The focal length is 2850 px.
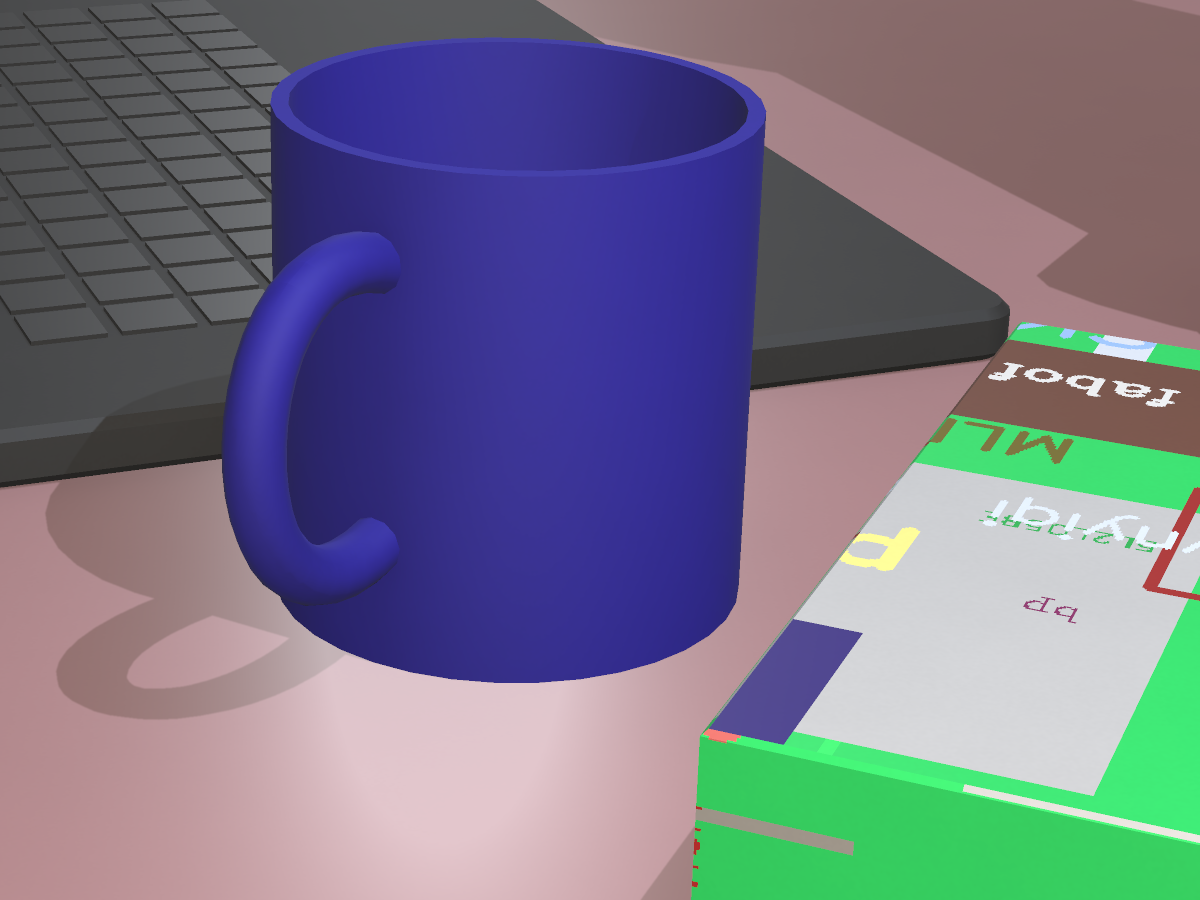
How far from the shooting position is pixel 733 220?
0.470 m

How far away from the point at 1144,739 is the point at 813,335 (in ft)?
0.891

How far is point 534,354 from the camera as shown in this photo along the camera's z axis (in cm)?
45.7

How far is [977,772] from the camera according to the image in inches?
13.14

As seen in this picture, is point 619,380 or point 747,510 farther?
point 747,510

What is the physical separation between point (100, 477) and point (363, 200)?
0.405 feet

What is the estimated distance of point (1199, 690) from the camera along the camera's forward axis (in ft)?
1.164

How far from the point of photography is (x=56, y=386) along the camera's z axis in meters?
0.564

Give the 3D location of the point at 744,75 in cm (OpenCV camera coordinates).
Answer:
(4.2, -11.0, 83.7)

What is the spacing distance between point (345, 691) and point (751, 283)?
9.7 centimetres

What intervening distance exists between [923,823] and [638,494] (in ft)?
0.484

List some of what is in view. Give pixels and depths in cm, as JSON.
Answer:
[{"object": "mug", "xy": [502, 356], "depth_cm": 45.7}]

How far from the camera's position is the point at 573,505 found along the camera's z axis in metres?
0.469

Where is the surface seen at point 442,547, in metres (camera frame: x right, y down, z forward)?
(-0.026, 0.016, 0.472)

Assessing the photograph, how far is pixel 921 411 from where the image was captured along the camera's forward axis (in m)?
0.599

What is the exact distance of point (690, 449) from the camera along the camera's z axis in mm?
478

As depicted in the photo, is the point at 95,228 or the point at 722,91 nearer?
the point at 722,91

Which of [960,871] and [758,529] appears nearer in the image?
[960,871]
